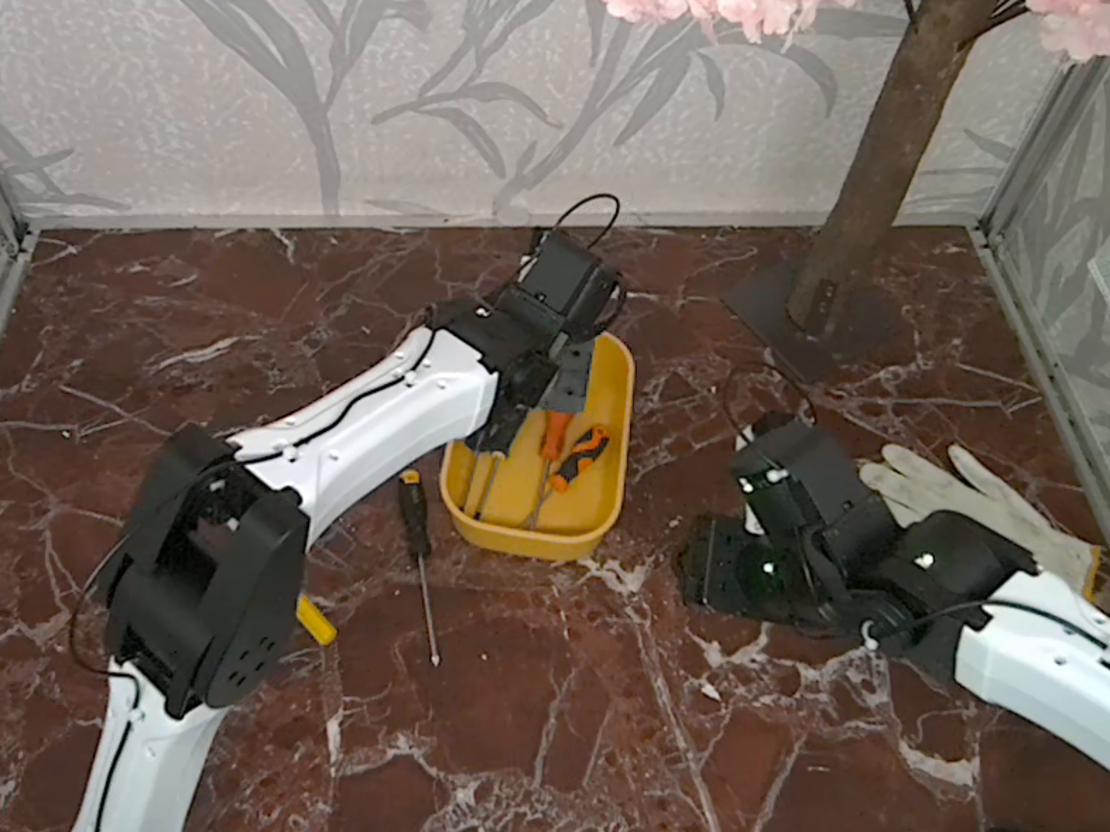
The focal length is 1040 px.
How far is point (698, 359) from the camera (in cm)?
110.4
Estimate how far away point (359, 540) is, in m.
0.970
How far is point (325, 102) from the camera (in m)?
1.147
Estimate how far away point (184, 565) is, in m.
0.559
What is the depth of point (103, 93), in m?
1.126
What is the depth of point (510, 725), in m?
0.866
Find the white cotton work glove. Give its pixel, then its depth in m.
(908, 488), 0.998 m
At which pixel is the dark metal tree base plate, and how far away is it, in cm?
(879, 334), 112.6 cm
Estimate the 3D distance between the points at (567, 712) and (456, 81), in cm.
64.5
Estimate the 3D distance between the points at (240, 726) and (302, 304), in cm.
45.7
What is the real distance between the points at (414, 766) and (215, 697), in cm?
36.1
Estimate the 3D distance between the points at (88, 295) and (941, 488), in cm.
91.4
